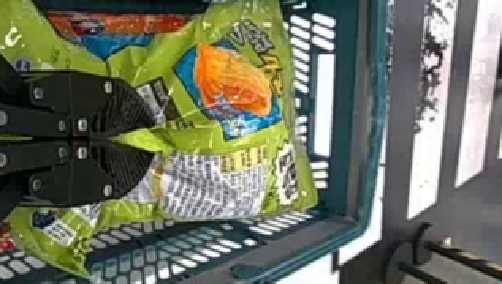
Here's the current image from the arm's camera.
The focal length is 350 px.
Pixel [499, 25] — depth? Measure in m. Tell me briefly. About 2.66 m.
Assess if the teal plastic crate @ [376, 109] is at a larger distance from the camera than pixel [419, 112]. no
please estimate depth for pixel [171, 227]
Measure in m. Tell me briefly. 0.28 m, roughly.
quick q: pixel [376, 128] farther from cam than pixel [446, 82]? no
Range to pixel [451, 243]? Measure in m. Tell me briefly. About 2.97 m from the camera.
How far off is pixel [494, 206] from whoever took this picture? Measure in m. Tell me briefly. Estimated at 3.55 m.
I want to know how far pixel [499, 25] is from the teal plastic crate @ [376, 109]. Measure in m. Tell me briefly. roughly 3.19 m
